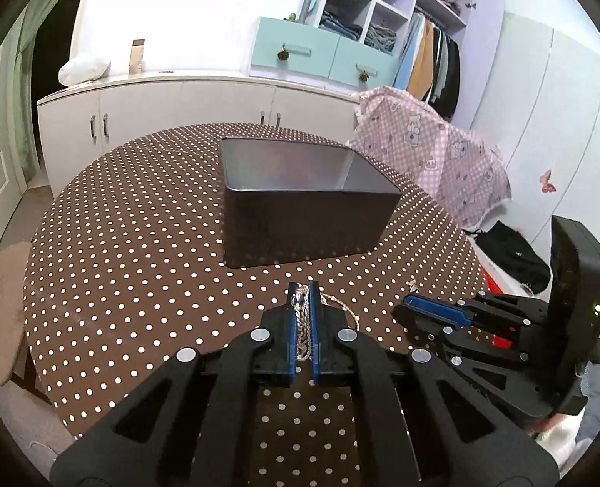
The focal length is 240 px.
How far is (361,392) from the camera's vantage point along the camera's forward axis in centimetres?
5.2

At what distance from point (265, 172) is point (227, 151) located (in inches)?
1.78

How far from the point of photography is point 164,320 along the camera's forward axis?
127 mm

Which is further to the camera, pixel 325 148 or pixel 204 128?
pixel 204 128

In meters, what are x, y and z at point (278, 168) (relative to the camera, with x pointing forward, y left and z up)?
(0.229, 0.021, 0.075)

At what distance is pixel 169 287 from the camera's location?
144mm

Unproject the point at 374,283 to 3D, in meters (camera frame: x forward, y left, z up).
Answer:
(0.192, -0.063, -0.034)

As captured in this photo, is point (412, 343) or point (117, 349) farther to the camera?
point (412, 343)

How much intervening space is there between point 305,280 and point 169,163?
23.0 cm

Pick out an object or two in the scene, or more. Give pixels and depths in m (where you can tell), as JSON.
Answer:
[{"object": "gold cord necklace", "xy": [302, 323]}, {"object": "brown polka-dot table", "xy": [148, 261], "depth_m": 0.153}]

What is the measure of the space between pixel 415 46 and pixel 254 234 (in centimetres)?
132.9

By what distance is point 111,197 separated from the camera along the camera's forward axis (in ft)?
0.624

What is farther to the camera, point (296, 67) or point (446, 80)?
point (446, 80)

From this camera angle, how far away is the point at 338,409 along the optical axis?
11.1 cm

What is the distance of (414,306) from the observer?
0.551ft

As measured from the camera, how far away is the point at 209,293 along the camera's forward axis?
0.150m

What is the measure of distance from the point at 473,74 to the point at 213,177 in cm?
160.1

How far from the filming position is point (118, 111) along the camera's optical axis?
62.0 centimetres
